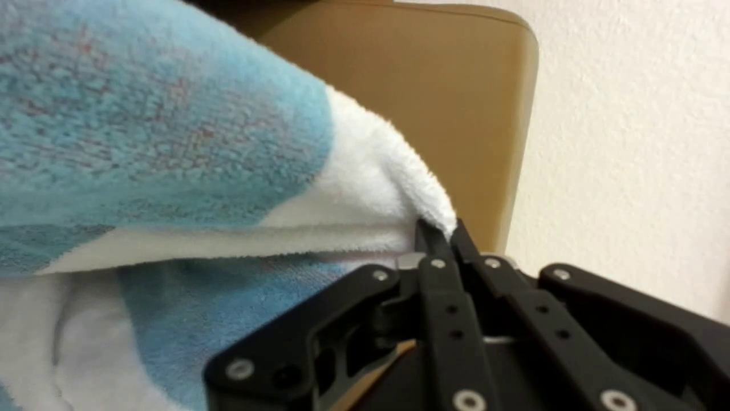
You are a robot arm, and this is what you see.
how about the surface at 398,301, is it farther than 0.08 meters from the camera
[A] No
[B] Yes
[B]

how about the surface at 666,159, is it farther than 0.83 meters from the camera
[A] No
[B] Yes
[A]

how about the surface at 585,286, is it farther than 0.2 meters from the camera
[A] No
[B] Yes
[A]

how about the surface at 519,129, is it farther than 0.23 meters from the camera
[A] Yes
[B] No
[A]

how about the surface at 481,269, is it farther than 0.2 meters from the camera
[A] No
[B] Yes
[A]

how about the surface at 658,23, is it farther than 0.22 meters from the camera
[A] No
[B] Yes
[B]

